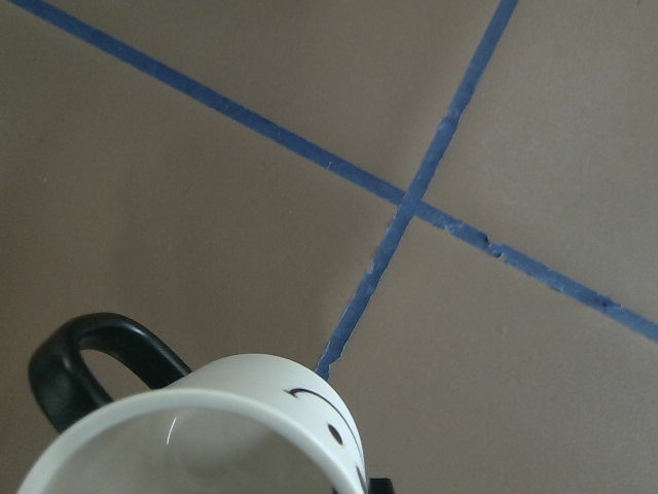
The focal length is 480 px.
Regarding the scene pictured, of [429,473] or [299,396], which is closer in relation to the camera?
[299,396]

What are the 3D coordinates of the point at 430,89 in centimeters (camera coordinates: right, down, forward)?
(5.9, -9.4, 28.0)

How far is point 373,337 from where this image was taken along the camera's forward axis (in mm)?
266

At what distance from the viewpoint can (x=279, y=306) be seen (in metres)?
0.265

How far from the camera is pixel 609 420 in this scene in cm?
27.0

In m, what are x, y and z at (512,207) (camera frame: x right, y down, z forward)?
(0.106, -0.025, 0.277)

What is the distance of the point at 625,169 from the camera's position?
283mm

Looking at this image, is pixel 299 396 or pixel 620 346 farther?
pixel 620 346

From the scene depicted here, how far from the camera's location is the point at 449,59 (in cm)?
28.2

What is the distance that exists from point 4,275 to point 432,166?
243mm

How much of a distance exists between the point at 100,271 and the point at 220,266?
2.55 inches

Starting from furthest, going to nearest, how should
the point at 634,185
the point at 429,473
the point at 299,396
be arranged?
1. the point at 634,185
2. the point at 429,473
3. the point at 299,396

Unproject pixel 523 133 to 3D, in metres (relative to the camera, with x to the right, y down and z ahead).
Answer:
(0.114, -0.068, 0.281)

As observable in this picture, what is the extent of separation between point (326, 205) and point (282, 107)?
6.2cm

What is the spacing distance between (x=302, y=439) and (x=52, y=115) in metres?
0.239

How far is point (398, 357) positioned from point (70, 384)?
0.179 metres

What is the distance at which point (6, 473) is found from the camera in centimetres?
24.8

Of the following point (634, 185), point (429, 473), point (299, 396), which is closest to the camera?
point (299, 396)

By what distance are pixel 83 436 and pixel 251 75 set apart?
0.218 m

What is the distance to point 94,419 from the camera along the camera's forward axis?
0.113 meters

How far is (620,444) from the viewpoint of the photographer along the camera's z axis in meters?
0.269

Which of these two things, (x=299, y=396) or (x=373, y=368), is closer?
(x=299, y=396)

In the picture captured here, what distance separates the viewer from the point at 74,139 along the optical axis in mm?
266
